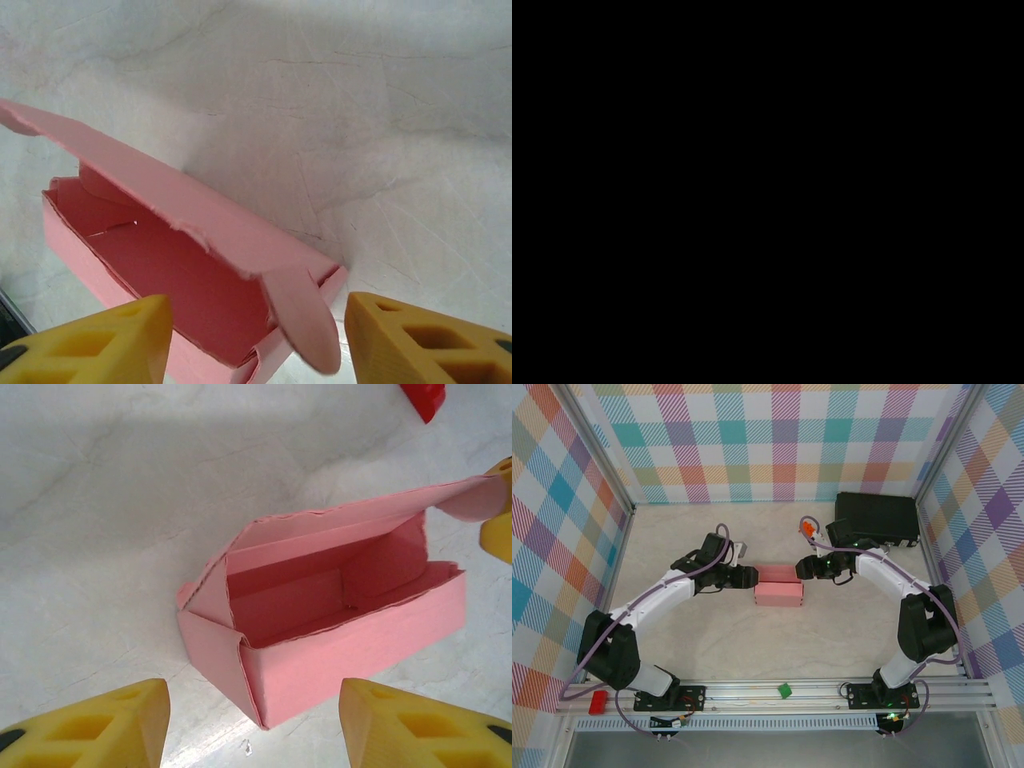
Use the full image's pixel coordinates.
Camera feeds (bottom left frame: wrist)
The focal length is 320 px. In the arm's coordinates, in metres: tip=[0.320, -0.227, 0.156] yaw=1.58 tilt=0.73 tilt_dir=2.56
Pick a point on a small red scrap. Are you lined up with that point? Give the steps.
Small red scrap: pixel (424, 396)
Going straight down, the gripper lands at: (162, 653)
Error right in the picture ~ 0.266 m
Error up in the picture ~ 0.261 m
Picture right, in the arm's axes = (cos(yaw), sin(yaw)) = (cos(1.58), sin(1.58)) = (-0.009, 1.000)
Picture up, in the arm's axes = (-sin(yaw), cos(yaw)) = (-1.000, -0.009)
Move = error right * picture right + error up * picture up = 0.266 * (-0.009, 1.000) + 0.261 * (-1.000, -0.009) = (-0.263, 0.264) m
New position = tip + move = (0.320, -0.227) + (-0.263, 0.264) = (0.057, 0.037) m
Distance to move = sqrt((-0.263)**2 + 0.264**2) = 0.373 m
Lined up (within 0.02 m)? 0.373 >= 0.02, so no
